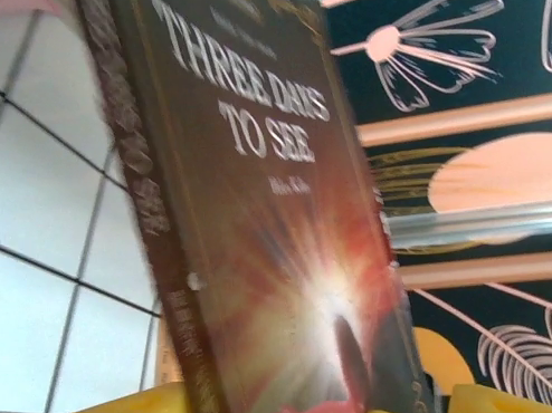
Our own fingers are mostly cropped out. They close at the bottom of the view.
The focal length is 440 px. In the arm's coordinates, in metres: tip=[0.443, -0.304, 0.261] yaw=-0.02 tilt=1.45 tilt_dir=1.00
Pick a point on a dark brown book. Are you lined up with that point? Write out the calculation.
Dark brown book: pixel (258, 203)
Going straight down, the gripper lands at: (271, 405)
Offset right in the image ≈ -0.010 m
Offset up in the image ≈ 0.048 m
Image right, in the arm's axes = (cos(yaw), sin(yaw)) = (cos(-0.02), sin(-0.02)) = (1.000, -0.020)
Image up, in the arm's axes = (-sin(yaw), cos(yaw)) = (0.020, 1.000)
Move = offset right · image right + offset up · image up = -0.010 · (1.000, -0.020) + 0.048 · (0.020, 1.000) = (-0.009, 0.048) m
New position = tip + move = (0.443, -0.304) + (-0.009, 0.048) = (0.434, -0.256) m
Length of the move = √((-0.009)² + 0.048²) = 0.049 m
Lined up (within 0.02 m)? 0.049 ≥ 0.02, so no
